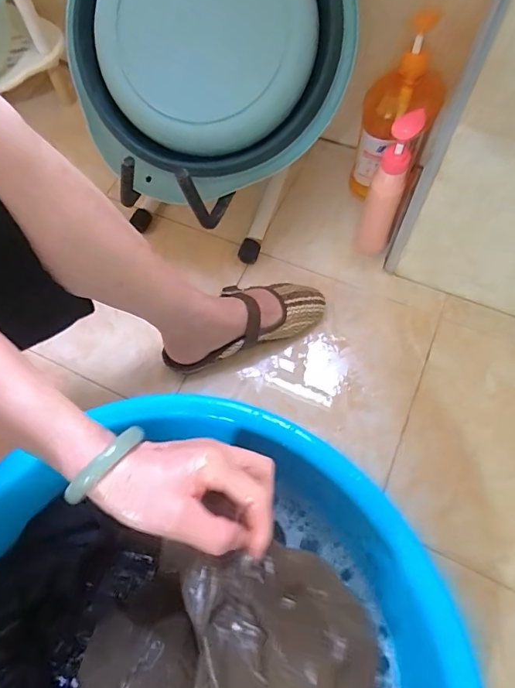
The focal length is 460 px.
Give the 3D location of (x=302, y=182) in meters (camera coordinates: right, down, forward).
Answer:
(0.076, -0.279, 0.764)

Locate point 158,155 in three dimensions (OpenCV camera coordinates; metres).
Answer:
(-0.134, -0.258, 0.595)

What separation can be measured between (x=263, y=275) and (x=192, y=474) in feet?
1.51

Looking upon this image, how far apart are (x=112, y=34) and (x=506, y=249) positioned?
0.57 metres

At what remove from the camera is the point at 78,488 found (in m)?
0.32

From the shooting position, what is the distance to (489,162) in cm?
47.7

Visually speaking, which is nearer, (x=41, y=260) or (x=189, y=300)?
(x=41, y=260)

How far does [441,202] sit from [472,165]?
68 mm

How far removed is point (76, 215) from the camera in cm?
40.2

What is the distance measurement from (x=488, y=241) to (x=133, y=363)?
0.51 m

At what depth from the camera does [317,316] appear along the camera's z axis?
2.209 feet

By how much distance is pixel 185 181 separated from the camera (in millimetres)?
549

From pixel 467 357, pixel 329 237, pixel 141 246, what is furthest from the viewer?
pixel 329 237

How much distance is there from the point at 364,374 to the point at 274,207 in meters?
0.32

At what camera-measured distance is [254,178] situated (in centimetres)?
61.5

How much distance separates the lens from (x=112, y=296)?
496mm

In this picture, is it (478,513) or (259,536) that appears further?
(478,513)

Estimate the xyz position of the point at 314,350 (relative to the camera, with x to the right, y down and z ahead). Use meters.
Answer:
(0.081, 0.006, 0.671)

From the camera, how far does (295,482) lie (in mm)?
494

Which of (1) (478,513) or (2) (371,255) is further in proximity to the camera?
(2) (371,255)

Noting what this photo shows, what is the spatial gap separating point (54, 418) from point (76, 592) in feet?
0.92

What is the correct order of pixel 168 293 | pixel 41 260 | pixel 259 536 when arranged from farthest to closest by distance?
pixel 168 293, pixel 41 260, pixel 259 536

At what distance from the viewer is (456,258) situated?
63.0 cm
